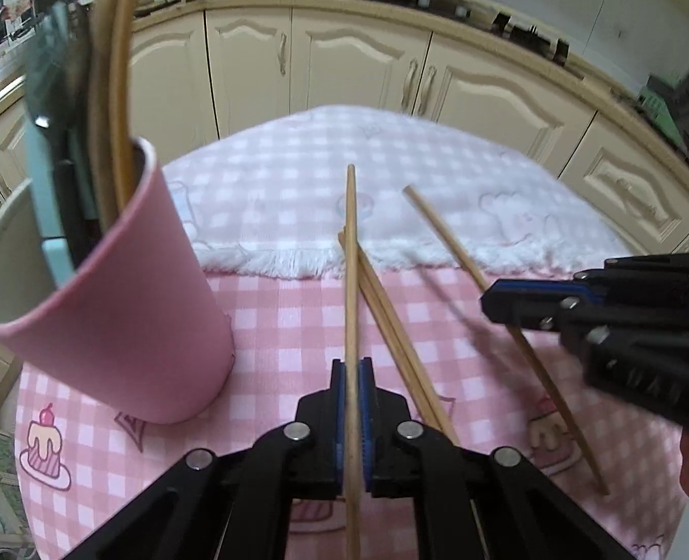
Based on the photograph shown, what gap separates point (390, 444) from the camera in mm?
76

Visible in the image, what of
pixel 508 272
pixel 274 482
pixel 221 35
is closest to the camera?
pixel 274 482

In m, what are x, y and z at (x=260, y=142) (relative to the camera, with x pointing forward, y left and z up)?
(0.256, 0.075, 0.123)

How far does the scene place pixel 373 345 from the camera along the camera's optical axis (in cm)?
16.3

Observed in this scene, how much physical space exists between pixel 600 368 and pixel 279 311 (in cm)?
15.2

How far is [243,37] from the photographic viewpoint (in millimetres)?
758

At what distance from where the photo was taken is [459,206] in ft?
0.751

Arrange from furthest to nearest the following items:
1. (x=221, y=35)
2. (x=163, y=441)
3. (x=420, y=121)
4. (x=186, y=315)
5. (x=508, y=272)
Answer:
(x=221, y=35), (x=420, y=121), (x=508, y=272), (x=163, y=441), (x=186, y=315)

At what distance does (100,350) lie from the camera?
0.064 meters

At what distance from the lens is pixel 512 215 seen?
9.02 inches

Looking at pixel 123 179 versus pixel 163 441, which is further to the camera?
pixel 163 441

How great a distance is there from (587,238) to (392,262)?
8.25 inches

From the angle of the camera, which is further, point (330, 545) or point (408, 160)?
point (408, 160)

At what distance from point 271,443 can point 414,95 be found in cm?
81.2

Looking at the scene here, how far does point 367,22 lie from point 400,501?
34.24 inches

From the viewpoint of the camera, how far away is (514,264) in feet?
0.645

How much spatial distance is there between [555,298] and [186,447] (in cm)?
18.2

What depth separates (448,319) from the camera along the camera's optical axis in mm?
176

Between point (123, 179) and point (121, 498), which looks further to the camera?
point (121, 498)

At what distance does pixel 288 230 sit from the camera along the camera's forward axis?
200 millimetres

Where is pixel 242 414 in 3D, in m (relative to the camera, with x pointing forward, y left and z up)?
(0.137, 0.050, -0.065)

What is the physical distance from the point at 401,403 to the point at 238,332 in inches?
3.96

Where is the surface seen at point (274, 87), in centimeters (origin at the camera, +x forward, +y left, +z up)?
(87.4, 23.0, 63.1)
